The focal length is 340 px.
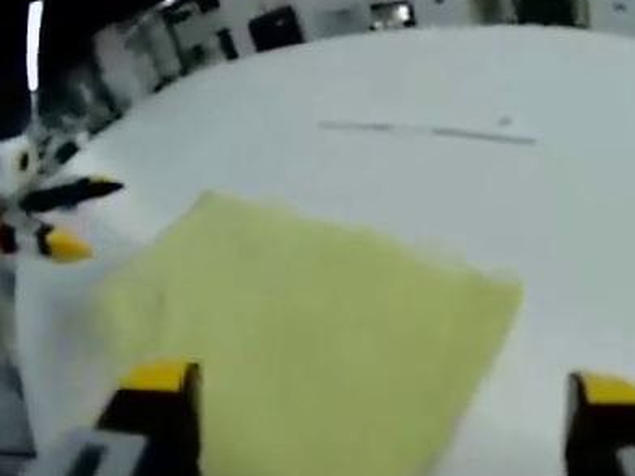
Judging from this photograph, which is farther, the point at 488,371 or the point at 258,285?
the point at 258,285

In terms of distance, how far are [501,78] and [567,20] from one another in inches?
108.48

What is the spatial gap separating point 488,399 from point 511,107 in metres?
0.36

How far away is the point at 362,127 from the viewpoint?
434 millimetres

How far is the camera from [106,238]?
18.47 inches

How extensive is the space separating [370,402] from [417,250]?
0.400ft

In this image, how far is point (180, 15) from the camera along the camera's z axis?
180.55 inches

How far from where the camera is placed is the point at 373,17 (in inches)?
103.39

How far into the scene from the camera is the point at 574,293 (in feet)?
0.56

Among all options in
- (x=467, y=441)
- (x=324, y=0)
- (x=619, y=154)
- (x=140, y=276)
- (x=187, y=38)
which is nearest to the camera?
(x=467, y=441)

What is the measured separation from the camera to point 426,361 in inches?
6.93

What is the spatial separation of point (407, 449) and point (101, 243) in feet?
1.67

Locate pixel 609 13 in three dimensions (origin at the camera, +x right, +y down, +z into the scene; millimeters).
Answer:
(1612, -1288, 1067)

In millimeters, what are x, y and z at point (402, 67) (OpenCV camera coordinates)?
(155, -330, 582)

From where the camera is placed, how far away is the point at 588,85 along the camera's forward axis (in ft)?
1.11

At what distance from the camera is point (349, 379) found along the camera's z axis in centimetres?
18.7

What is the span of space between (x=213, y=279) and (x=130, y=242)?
0.21m

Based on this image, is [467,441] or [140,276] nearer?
[467,441]

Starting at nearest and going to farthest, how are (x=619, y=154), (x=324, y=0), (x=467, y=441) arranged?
(x=467, y=441) → (x=619, y=154) → (x=324, y=0)

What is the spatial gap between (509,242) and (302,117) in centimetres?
40.6

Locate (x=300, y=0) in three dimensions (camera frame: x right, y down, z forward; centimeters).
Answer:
(-21.5, -185.5, 221.9)

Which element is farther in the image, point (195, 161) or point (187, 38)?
point (187, 38)

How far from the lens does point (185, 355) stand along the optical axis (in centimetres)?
24.8
